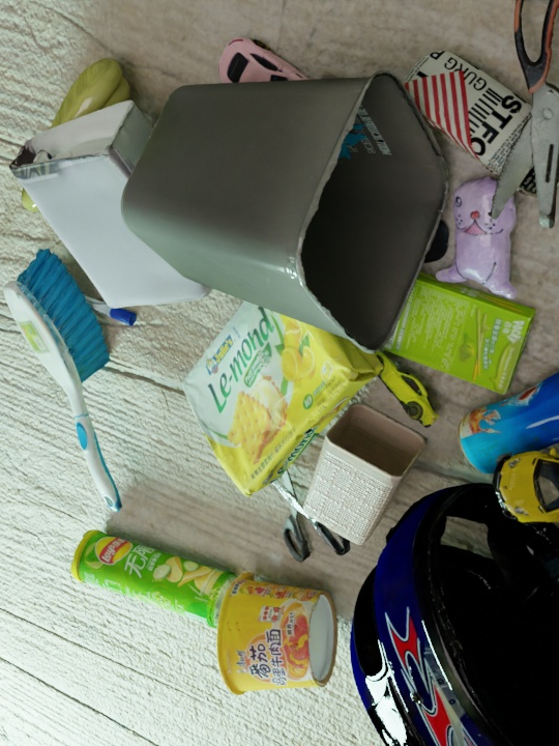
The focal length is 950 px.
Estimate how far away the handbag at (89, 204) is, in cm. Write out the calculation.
Opposite edges: (78, 117), (142, 306)
Physical span parallel to the image plane: about 20.2 cm
Apparent span = sqrt((142 - 78)^2 + (306 - 117)^2) = 200 px
Distance from the camera = focal length * physical span / apparent span = 950 * 20.2 / 200 = 96.0 cm
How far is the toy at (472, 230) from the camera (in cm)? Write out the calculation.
Opposite edges: (491, 177), (491, 293)
Physical span parallel to the image plane: about 10.7 cm
Apparent span = 293 - 177 = 116 px
Distance from the camera = focal length * physical span / apparent span = 950 * 10.7 / 116 = 87.6 cm
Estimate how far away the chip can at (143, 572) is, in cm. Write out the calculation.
Opposite edges: (75, 549), (221, 600)
Physical span parallel to the image plane: about 19.7 cm
Apparent span = sqrt((221 - 75)^2 + (600 - 549)^2) = 155 px
Distance from the camera = focal length * physical span / apparent span = 950 * 19.7 / 155 = 120.7 cm
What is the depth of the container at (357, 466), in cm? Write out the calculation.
Opposite edges: (392, 419), (326, 528)
Physical span parallel to the image plane: about 13.5 cm
Apparent span = sqrt((392 - 326)^2 + (528 - 419)^2) = 127 px
Distance from the camera = focal length * physical span / apparent span = 950 * 13.5 / 127 = 101.0 cm
